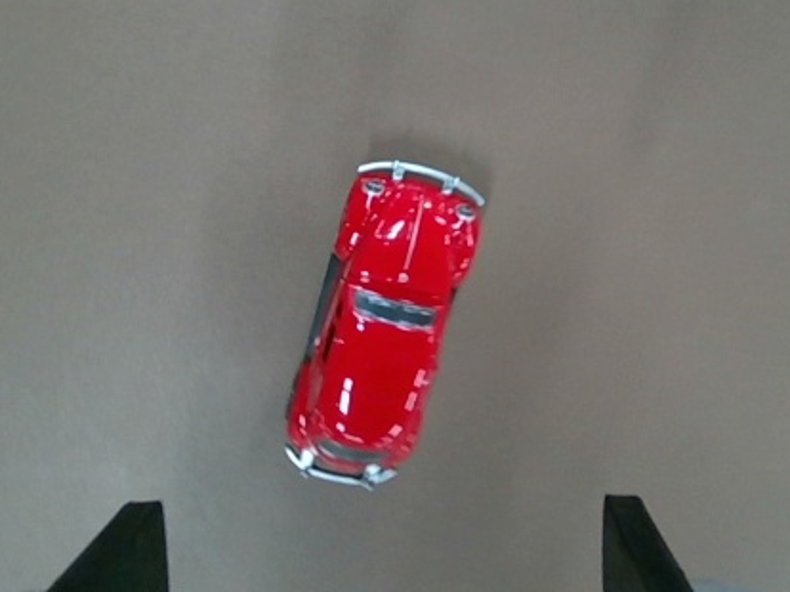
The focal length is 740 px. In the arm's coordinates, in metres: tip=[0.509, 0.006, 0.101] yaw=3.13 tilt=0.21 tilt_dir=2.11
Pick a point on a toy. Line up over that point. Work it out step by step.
Toy: at (384, 325)
Where the gripper would land: (376, 365)
Offset right in the image ≈ 0.003 m
Offset up in the image ≈ 0.013 m
Image right, in the arm's axes = (cos(yaw), sin(yaw)) = (cos(3.13), sin(3.13)) = (-1.000, 0.012)
Image up, in the arm's axes = (-sin(yaw), cos(yaw)) = (-0.012, -1.000)
Move = offset right × image right + offset up × image up = 0.003 × (-1.000, 0.012) + 0.013 × (-0.012, -1.000) = (-0.003, -0.013) m
Goal = tip + move = (0.509, 0.006) + (-0.003, -0.013) = (0.506, -0.007) m
Distance to move = √((-0.003)² + (-0.013)²) = 0.013 m
Lined up before moving (within 0.02 m)? 0.013 < 0.02, so yes
